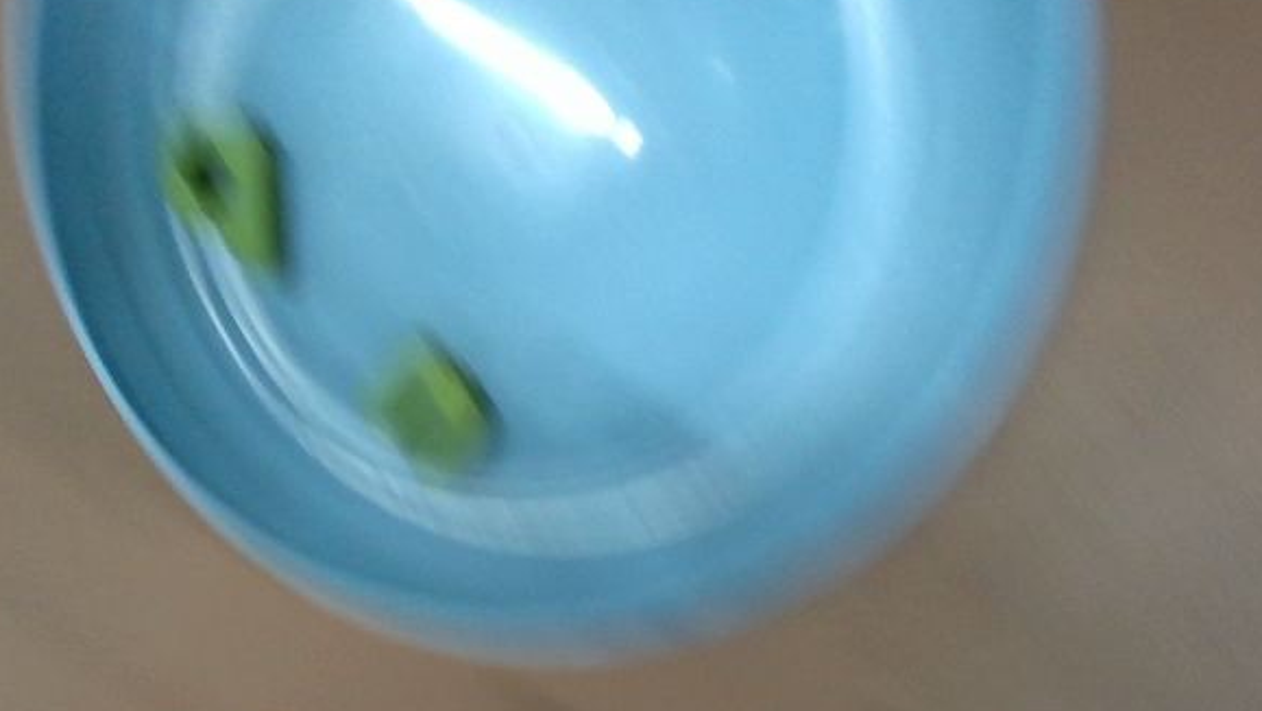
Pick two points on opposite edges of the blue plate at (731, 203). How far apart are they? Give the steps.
Actual size ≈ 20.2 cm
Edge pixels: (62, 297), (1058, 297)
Size in the image = 1058 - 62 = 996 px
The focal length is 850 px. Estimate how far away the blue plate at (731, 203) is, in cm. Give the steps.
Distance = focal length · actual size / size in the image = 850 · 20.2 / 996 = 17.2 cm
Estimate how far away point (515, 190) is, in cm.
17.4
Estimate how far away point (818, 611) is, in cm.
18.7
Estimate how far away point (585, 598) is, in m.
0.174
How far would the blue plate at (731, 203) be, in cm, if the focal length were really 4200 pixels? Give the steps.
Distance = focal length · actual size / size in the image = 4200 · 20.2 / 996 = 85.2 cm
